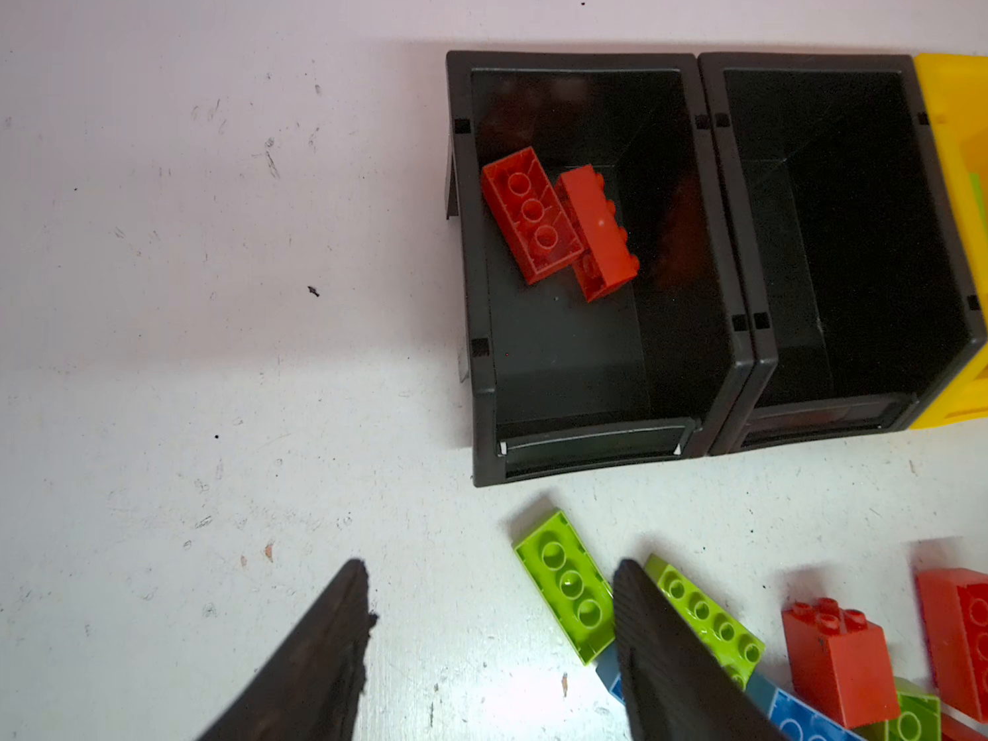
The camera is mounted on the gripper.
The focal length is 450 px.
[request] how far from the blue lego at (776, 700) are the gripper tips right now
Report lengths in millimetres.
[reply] 224 mm
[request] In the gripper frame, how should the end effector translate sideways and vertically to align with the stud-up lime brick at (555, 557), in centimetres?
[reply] right: 3.6 cm and down: 11.4 cm
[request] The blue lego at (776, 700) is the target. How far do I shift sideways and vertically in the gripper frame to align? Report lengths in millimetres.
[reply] right: 143 mm and down: 162 mm
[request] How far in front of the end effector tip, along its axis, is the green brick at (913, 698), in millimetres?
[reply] 65 mm
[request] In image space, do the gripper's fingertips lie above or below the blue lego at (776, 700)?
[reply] above
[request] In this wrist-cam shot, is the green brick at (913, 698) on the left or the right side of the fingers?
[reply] right
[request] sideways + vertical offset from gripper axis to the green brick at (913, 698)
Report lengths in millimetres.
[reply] right: 223 mm and down: 175 mm
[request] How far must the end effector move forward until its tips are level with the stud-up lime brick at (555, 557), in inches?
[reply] 3.9 in
